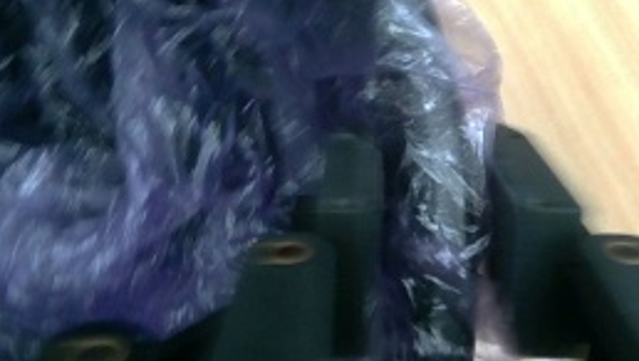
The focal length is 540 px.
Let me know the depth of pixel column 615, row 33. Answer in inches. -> around 14.4 inches
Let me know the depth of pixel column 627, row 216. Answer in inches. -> around 13.6 inches
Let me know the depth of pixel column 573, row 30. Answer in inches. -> around 14.4 inches
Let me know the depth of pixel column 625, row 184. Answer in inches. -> around 13.7 inches
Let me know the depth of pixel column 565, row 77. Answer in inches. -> around 14.2 inches
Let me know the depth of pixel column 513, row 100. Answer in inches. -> around 14.1 inches
